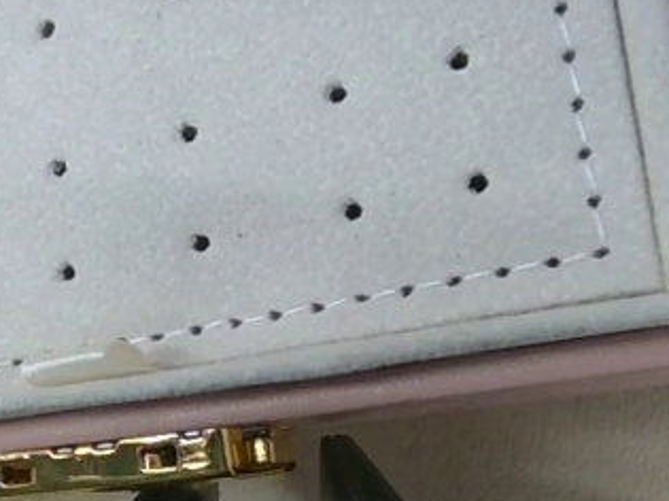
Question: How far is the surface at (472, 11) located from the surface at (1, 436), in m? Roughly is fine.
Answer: approx. 0.06 metres

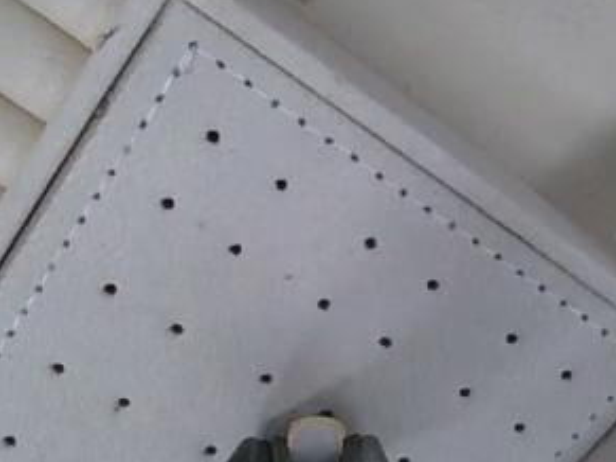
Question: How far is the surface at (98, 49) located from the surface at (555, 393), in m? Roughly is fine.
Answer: approx. 0.09 metres

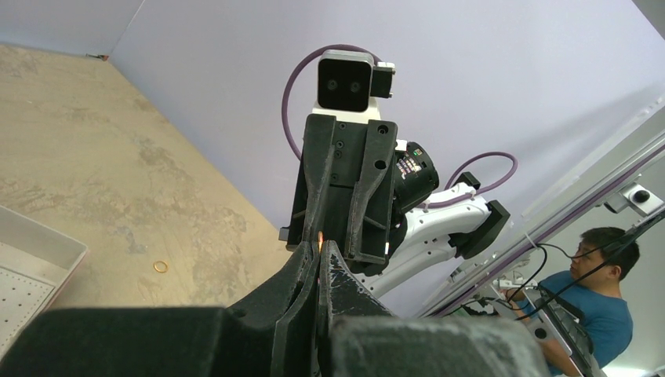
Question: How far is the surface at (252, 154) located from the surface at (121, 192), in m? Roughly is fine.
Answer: approx. 0.33 metres

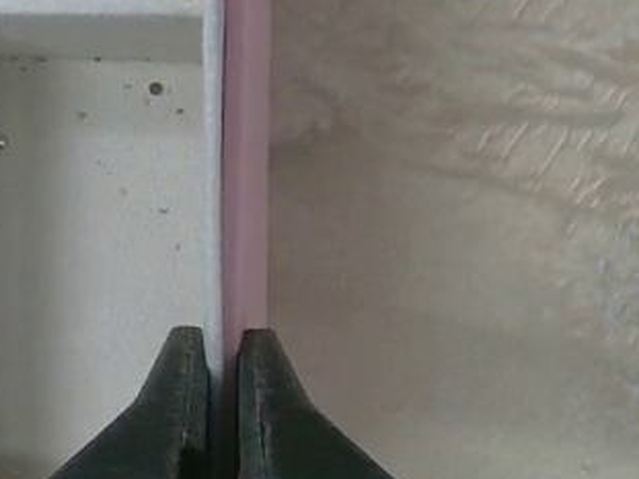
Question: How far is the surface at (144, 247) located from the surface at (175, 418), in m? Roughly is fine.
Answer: approx. 0.08 metres

